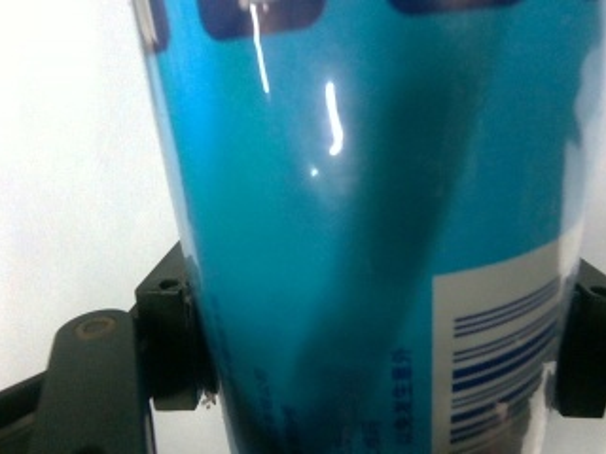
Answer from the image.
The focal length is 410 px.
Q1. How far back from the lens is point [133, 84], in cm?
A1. approximately 11.0 cm

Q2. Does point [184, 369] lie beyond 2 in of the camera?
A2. yes

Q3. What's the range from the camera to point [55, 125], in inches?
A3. approximately 4.5 in

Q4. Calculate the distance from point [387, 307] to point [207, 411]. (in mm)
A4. approximately 112 mm

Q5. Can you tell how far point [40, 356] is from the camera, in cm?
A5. approximately 14.4 cm

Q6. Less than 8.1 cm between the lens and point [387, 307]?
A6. yes

